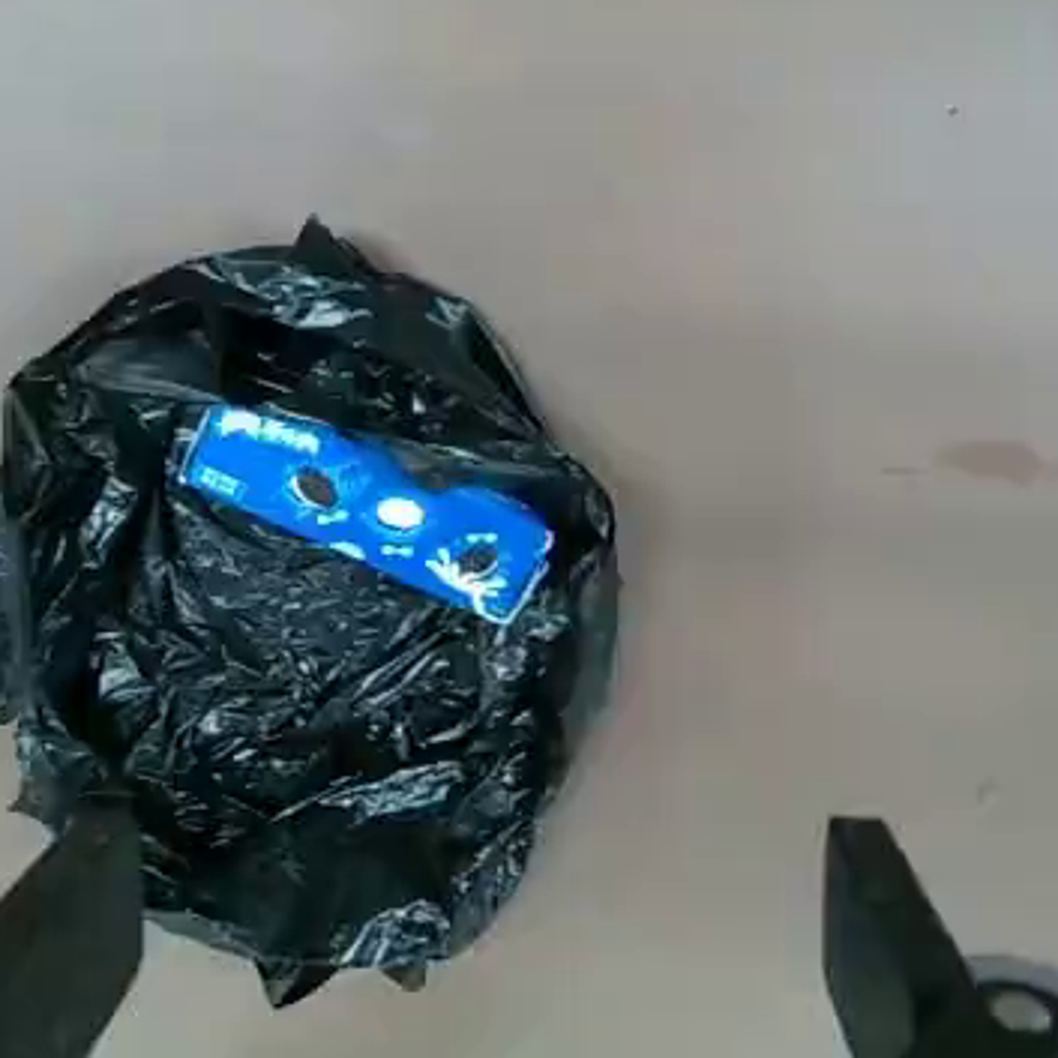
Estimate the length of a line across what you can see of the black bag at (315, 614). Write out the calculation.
True size ≈ 34.0 cm
Endpoints: (17, 372), (547, 803)
Size in the image = sqrt((547 - 17)^2 + (803 - 372)^2) = 683 px
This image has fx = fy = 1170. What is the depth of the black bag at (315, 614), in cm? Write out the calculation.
Distance = focal length * true size / size in the image = 1170 * 34.0 / 683 = 58.2 cm
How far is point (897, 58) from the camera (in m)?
0.595
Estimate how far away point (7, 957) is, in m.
0.108
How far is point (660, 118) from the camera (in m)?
0.590
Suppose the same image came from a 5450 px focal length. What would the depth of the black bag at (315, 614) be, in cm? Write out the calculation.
Distance = focal length * true size / size in the image = 5450 * 34.0 / 683 = 271.3 cm
